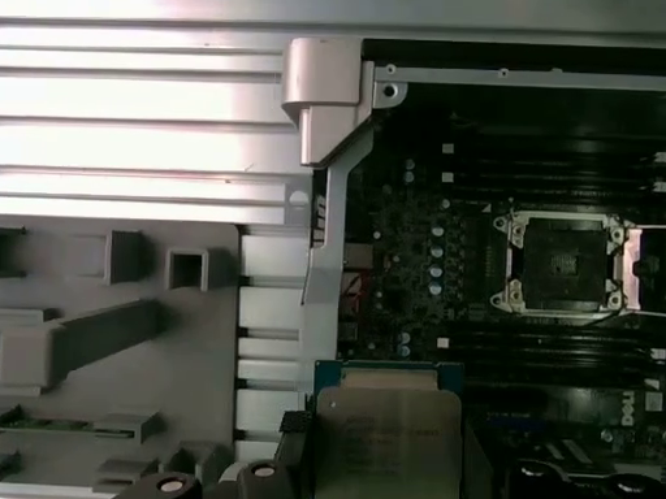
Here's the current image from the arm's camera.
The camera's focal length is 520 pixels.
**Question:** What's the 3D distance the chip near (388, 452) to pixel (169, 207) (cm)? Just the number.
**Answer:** 31

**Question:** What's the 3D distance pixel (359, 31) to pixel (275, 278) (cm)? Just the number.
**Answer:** 20

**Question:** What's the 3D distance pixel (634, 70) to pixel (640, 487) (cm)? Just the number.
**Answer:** 18

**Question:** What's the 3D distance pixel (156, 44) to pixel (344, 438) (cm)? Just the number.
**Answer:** 37

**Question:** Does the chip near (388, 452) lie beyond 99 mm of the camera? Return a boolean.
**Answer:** true

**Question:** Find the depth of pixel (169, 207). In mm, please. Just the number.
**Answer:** 411

